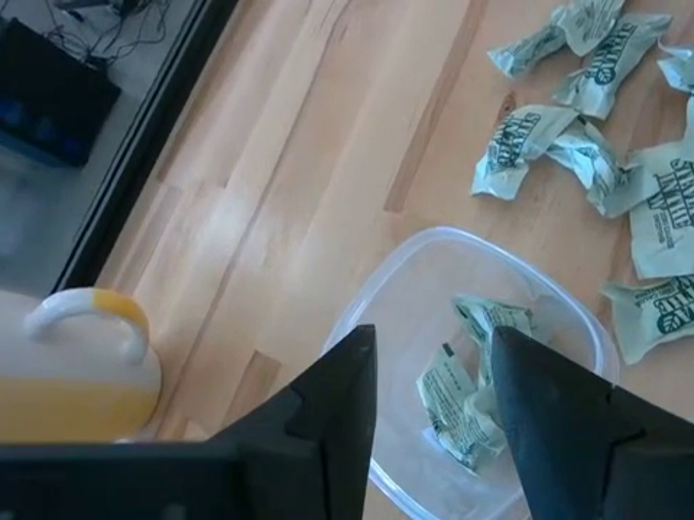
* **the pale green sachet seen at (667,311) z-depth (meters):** 0.167
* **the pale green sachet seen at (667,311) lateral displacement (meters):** 0.088 to the right
